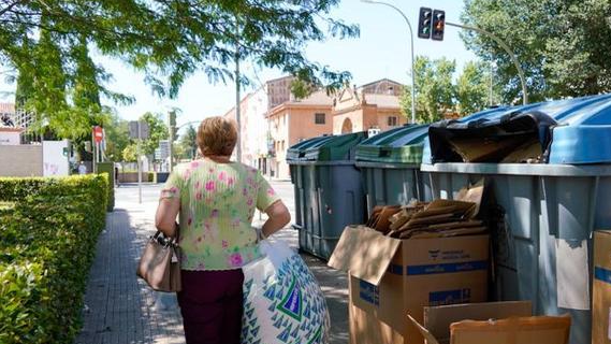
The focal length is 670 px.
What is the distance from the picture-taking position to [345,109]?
65.2m

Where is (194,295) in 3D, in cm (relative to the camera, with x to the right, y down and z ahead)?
(-59, 66, 365)

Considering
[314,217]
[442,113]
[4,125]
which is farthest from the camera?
[4,125]

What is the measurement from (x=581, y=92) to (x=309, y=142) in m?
17.9

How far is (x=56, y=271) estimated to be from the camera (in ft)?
13.4

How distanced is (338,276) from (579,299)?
5.44 metres

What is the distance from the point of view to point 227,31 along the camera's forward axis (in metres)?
8.25

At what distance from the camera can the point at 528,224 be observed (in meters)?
3.83

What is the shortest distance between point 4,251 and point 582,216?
3.45 meters

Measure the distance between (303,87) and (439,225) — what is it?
4.98m

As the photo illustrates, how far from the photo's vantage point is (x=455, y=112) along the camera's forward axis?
4424cm

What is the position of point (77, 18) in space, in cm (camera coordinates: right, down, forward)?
(-289, -195, 899)

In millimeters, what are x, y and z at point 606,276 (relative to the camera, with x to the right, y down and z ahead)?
(1384, 482, 2973)

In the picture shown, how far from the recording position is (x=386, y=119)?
213 ft

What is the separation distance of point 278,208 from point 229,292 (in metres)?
0.54

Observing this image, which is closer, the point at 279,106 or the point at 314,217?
the point at 314,217

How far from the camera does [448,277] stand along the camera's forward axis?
13.0ft

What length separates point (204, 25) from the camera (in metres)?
8.12

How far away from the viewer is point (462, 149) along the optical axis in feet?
15.5

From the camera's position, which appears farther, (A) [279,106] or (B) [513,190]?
(A) [279,106]

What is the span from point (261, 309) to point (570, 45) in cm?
2349

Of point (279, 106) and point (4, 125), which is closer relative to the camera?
point (4, 125)

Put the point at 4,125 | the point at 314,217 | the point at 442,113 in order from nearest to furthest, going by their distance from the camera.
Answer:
the point at 314,217, the point at 442,113, the point at 4,125
